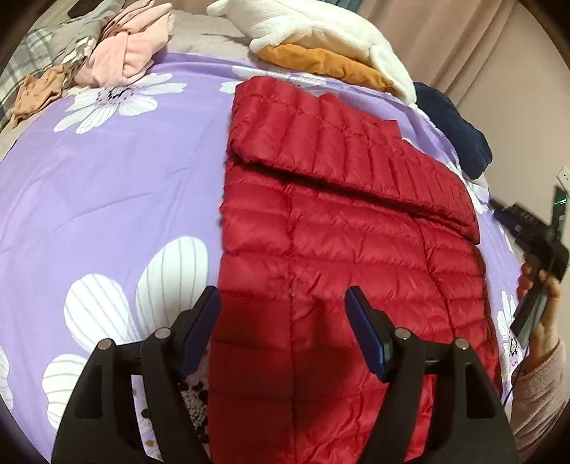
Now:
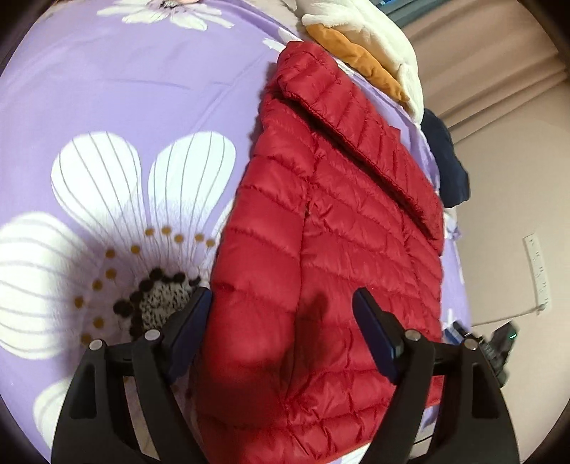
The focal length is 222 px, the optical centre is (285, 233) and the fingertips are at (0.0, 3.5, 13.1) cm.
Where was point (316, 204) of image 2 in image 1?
[300, 279]
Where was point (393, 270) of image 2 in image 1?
[408, 311]
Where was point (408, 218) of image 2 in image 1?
[428, 227]
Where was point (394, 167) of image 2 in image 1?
[394, 178]
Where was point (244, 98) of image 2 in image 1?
[207, 175]
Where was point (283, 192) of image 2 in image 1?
[257, 285]
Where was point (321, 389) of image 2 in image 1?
[329, 456]
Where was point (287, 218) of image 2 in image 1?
[268, 311]
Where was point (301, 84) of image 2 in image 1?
[256, 142]
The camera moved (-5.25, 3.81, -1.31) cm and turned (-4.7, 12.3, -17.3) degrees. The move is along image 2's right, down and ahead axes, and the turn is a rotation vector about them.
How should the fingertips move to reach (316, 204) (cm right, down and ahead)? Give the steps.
In image 1: (300, 279)
Lens distortion: small
Corrected for the turn = (300, 279) rotated by (4.7, -12.3, 17.3) degrees = (241, 256)
Parallax in x = 241 - 316 = -75 px
Pixels from centre = 241 - 285 = -44 px
Depth = (focal length * move right - pixels from centre * move ahead) / parallax = (222 * (-5.25) - (-44) * (-1.31)) / (-75) = (-1165.5 - 57.64) / (-75) = -1223.14 / (-75) = 16.3 cm
Right of the camera = (x - centre x) * depth / focal length = (316 - 285) * 16.3 / 222 = 2.3 cm
Down from the camera = (y - centre y) * depth / focal length = (204 - 233) * 16.3 / 222 = -2.1 cm
Offset = (right, down, depth) - fingertips = (2.3, -2.1, 16.3) - (0.0, 3.5, 13.1) = (2.3, -5.6, 3.2) cm
If I closed now, would that point be between the fingertips? no
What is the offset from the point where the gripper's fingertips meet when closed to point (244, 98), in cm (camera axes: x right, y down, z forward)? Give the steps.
In image 1: (207, 175)
Lens distortion: noticeable, but triangulation still works here
Corrected for the turn = (207, 175) rotated by (4.7, -12.3, 17.3) degrees = (173, 117)
Parallax in x = 173 - 244 = -71 px
Pixels from centre = 173 - 285 = -112 px
Depth = (focal length * move right - pixels from centre * move ahead) / parallax = (222 * (-5.25) - (-112) * (-1.31)) / (-71) = (-1165.5 - 146.72) / (-71) = -1312.22 / (-71) = 18.5 cm
Right of the camera: about -4.1 cm
Down from the camera: about -13.2 cm
Offset = (right, down, depth) - fingertips = (-4.1, -13.2, 18.5) - (0.0, 3.5, 13.1) = (-4.1, -16.7, 5.4) cm
If I closed now, would that point be between the fingertips? no
